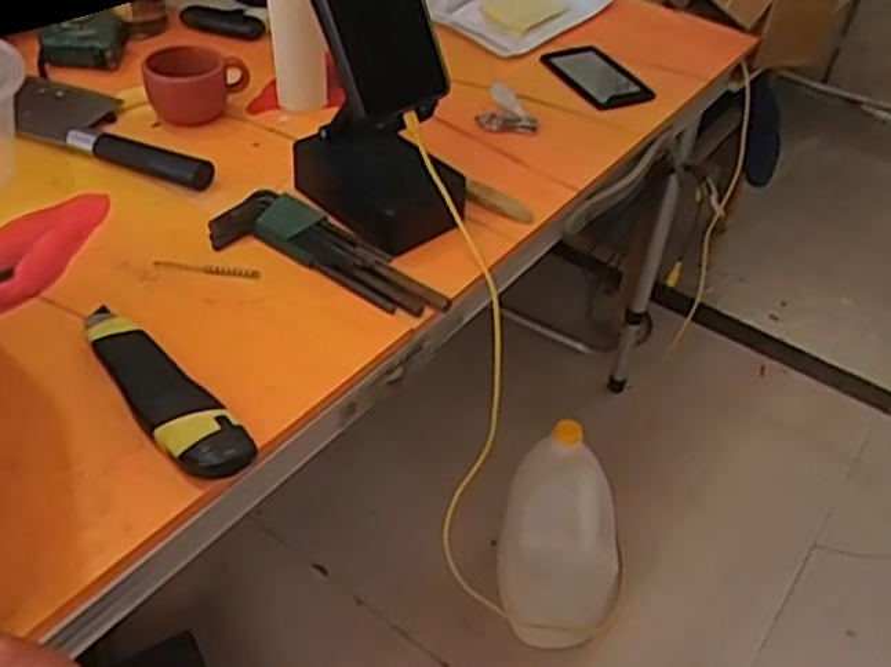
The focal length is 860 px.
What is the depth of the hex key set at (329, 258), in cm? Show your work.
Edges: (215, 216), (449, 301)
Physical size parallel to the image plane ≈ 16.9 cm
Apparent size = √((449 - 215)² + (301 - 216)²) = 249 px
Distance from the camera = focal length × physical size / apparent size = 860 × 16.9 / 249 = 58.4 cm
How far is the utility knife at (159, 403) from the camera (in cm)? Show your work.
Edges: (85, 317), (246, 468)
Physical size parallel to the image plane ≈ 12.5 cm
Apparent size = √((246 - 85)² + (468 - 317)²) = 221 px
Distance from the camera = focal length × physical size / apparent size = 860 × 12.5 / 221 = 48.6 cm
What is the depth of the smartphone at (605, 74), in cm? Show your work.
Edges: (540, 57), (655, 96)
Physical size parallel to the image plane ≈ 11.7 cm
Apparent size = √((655 - 540)² + (96 - 57)²) = 121 px
Distance from the camera = focal length × physical size / apparent size = 860 × 11.7 / 121 = 83.2 cm
